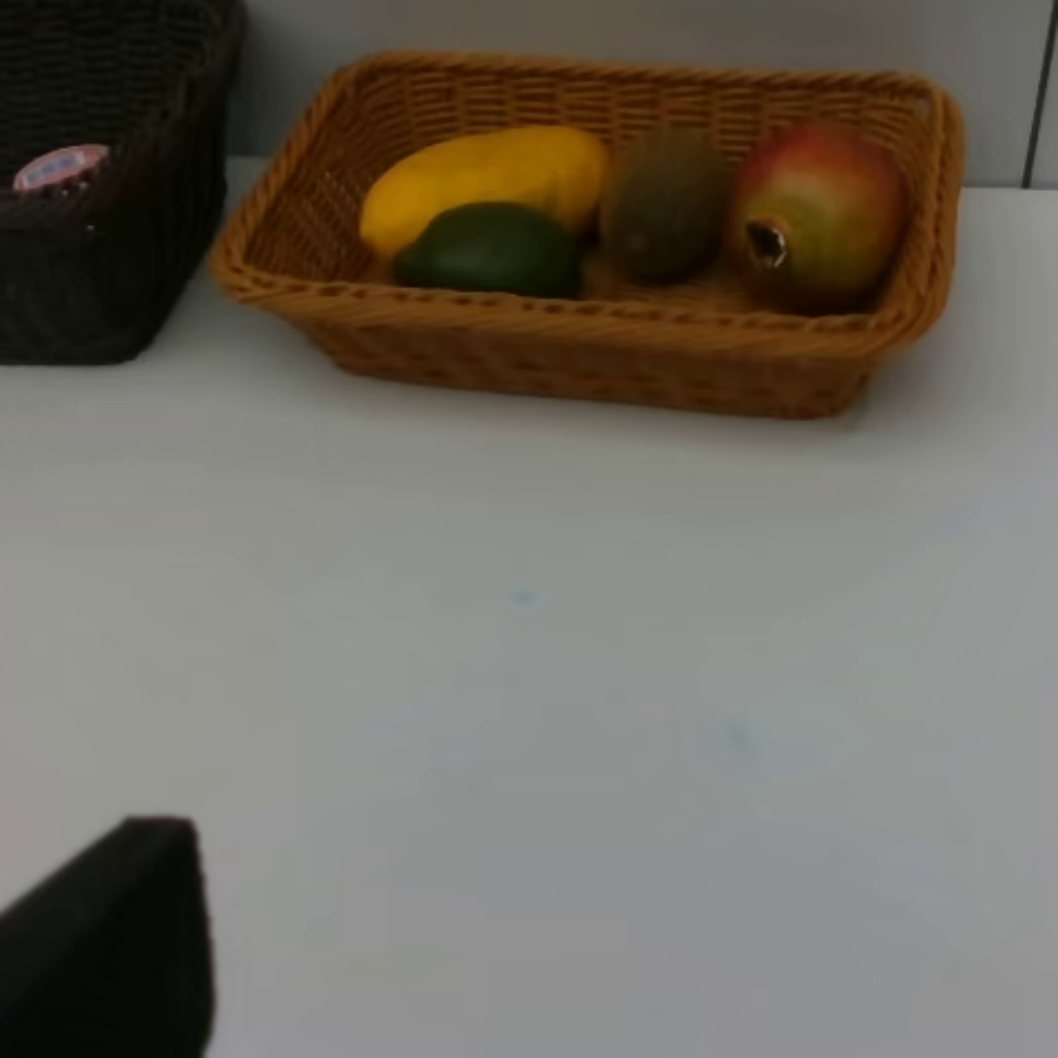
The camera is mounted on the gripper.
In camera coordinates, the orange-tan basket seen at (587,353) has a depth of 53.9 cm.
